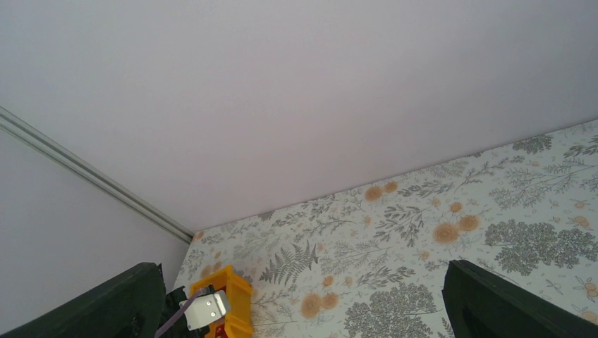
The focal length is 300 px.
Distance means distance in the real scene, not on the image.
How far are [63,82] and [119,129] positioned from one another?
0.424 ft

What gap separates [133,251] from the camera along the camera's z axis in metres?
0.83

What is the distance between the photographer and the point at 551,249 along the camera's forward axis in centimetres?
42.1

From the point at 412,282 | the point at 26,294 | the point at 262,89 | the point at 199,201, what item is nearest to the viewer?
the point at 412,282

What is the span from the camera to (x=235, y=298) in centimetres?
61.8

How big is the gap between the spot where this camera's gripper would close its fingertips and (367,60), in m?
0.45

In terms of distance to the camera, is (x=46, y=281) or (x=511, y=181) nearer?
(x=511, y=181)

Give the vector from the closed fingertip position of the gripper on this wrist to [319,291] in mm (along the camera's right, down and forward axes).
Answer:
(36, 198, 490)

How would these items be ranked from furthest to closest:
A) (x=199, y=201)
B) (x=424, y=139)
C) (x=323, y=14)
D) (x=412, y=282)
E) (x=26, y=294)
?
(x=199, y=201) → (x=26, y=294) → (x=424, y=139) → (x=412, y=282) → (x=323, y=14)

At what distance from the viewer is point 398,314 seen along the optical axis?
0.48 m

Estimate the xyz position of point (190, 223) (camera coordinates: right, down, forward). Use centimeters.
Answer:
(-34.4, 16.2, 94.3)

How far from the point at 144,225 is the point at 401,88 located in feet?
2.58

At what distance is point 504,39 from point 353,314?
0.49m

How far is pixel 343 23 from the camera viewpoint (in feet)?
1.44

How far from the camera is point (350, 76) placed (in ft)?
1.64

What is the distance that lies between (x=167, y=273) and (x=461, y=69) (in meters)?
0.90

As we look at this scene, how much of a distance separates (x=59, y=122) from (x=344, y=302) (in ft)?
2.38

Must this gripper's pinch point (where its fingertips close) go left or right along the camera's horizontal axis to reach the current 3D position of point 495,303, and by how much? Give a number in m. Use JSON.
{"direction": "right", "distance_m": 0.045}

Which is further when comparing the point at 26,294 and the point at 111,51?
the point at 26,294

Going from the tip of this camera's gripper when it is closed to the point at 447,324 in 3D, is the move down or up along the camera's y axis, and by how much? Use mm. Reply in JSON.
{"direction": "down", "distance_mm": 187}

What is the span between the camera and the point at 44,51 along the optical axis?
54.3 cm

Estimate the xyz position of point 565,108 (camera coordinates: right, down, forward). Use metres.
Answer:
(0.441, -0.104, 0.497)

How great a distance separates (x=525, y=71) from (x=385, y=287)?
0.41 meters

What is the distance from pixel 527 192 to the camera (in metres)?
0.49

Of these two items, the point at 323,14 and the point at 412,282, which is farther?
the point at 412,282

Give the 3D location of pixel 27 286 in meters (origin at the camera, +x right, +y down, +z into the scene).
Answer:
(-0.570, 0.239, 0.627)

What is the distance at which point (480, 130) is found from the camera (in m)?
0.55
